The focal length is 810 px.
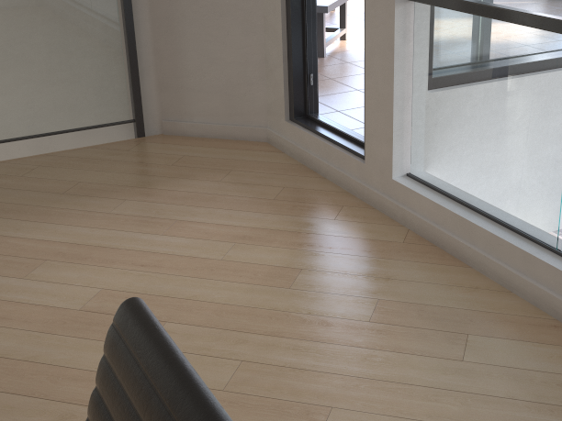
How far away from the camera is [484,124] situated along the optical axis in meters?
3.35

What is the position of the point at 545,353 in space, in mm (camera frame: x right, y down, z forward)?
(937, 508, 2838)

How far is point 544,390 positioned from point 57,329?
178cm

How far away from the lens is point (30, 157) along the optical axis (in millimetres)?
5017

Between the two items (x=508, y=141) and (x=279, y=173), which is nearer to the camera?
(x=508, y=141)

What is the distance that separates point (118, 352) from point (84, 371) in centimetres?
173

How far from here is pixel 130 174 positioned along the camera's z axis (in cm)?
468

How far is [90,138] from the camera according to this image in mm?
5563

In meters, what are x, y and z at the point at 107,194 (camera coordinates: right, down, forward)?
(-0.91, -0.08, 4.40)

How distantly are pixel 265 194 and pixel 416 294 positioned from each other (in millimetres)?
1299

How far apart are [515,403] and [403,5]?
1.86 m

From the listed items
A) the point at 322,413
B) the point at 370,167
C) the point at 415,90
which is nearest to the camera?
the point at 322,413

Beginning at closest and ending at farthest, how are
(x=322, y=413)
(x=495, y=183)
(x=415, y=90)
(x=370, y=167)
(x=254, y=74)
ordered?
(x=322, y=413)
(x=495, y=183)
(x=415, y=90)
(x=370, y=167)
(x=254, y=74)

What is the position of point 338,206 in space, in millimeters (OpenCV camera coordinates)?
(293, -19, 4135)

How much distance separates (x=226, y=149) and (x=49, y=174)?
40.9 inches

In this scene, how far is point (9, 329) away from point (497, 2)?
108 inches

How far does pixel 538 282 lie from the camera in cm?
311

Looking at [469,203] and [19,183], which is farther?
[19,183]

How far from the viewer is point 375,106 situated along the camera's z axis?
3923mm

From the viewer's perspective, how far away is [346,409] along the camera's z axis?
2609 millimetres

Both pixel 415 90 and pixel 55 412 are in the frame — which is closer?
pixel 55 412

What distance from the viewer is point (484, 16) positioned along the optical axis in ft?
10.4

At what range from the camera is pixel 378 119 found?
3.92 meters
